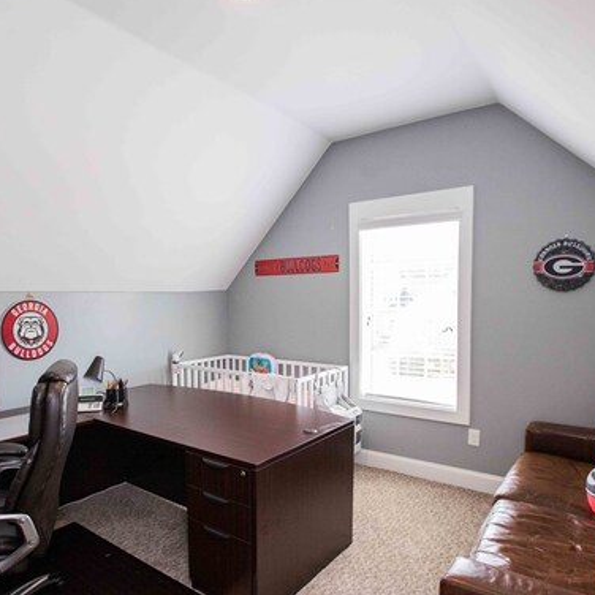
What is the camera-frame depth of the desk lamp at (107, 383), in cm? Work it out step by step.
Opposite edges: (101, 355), (101, 410)
Real span across the view ≈ 36.1 cm
Apparent span = 410 − 355 = 55 px
Focal length ≈ 470 px
Distance = focal length × real span ÷ apparent span = 470 × 36.1 ÷ 55 = 308.5 cm
